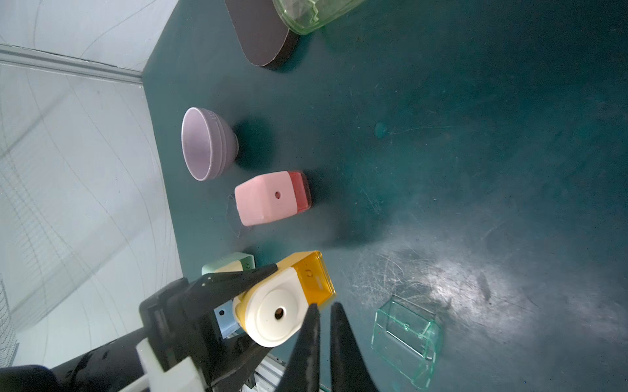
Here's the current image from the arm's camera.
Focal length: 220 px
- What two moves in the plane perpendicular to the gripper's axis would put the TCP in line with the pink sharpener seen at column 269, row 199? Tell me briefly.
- The gripper should go 5.9 centimeters left and 3.2 centimeters down.
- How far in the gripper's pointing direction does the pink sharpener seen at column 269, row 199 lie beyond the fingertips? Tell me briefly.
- 16.1 centimeters ahead.
